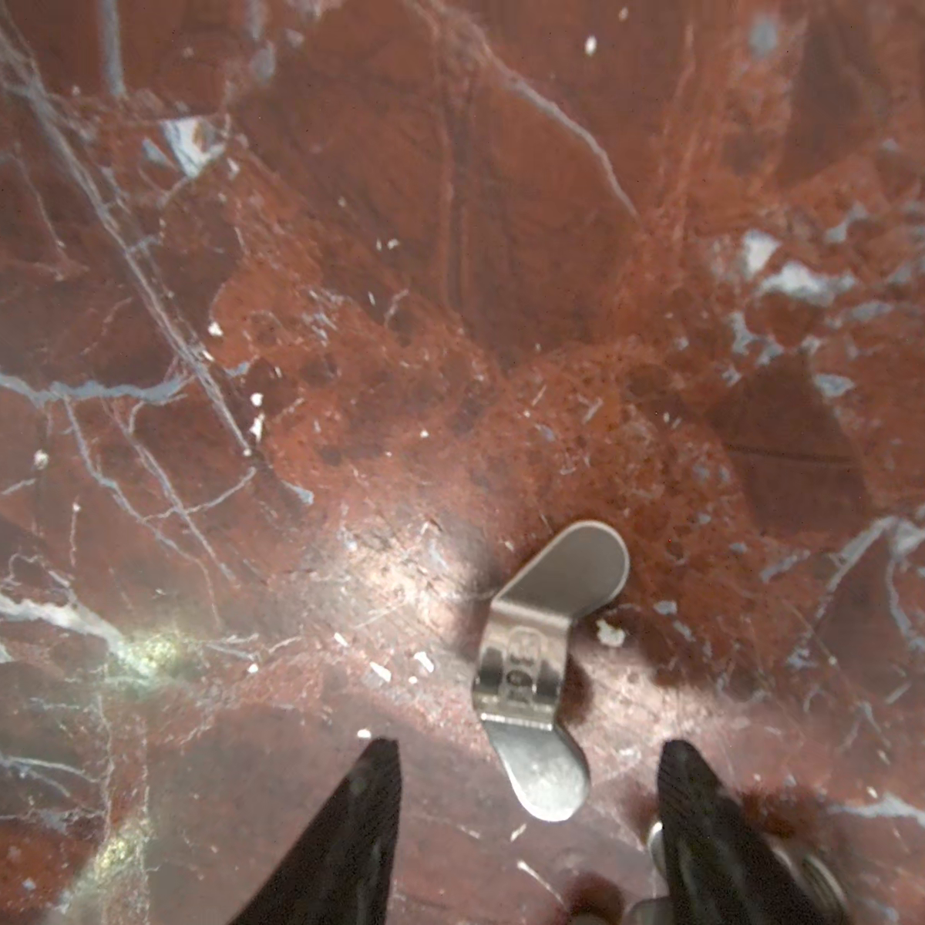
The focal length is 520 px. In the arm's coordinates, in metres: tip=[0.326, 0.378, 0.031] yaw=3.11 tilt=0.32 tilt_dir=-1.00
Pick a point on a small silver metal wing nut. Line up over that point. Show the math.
Small silver metal wing nut: at (526, 666)
Where the gripper would land: (533, 740)
Offset right in the picture ≈ -0.001 m
Offset up in the picture ≈ 0.016 m
Picture right, in the arm's axes = (cos(yaw), sin(yaw)) = (cos(3.11), sin(3.11)) = (-1.000, 0.032)
Picture up, in the arm's axes = (-sin(yaw), cos(yaw)) = (-0.032, -1.000)
Move = offset right × picture right + offset up × picture up = -0.001 × (-1.000, 0.032) + 0.016 × (-0.032, -1.000) = (0.000, -0.016) m
Goal = tip + move = (0.326, 0.378) + (0.000, -0.016) = (0.326, 0.362) m
Length of the move = √(0.000² + (-0.016)²) = 0.016 m
Lined up already (within 0.02 m)? 0.016 < 0.02, so yes
